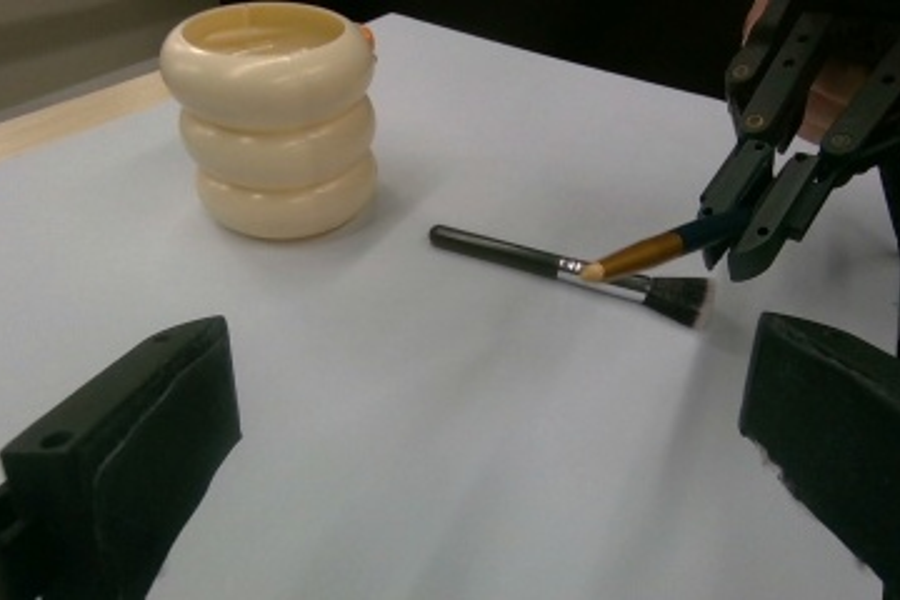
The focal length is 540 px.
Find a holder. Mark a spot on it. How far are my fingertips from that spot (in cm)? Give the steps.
Where the fingertips would meet: pixel (481, 336), depth ~ 11.4 cm
Holder: pixel (271, 118), depth ~ 25.0 cm
Forward = object depth - fingertip depth = 25.0 - 11.4 = 13.6 cm
Right of the fingertips ~ -8.5 cm
Down from the fingertips ~ -9.2 cm
Distance = sqrt(forward**2 + right**2 + down**2) = sqrt(13.6**2 + (-8.5)**2 + (-9.2)**2) = 18.5 cm
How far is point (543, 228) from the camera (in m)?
0.322
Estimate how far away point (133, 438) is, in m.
0.063
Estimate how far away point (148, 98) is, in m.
0.461
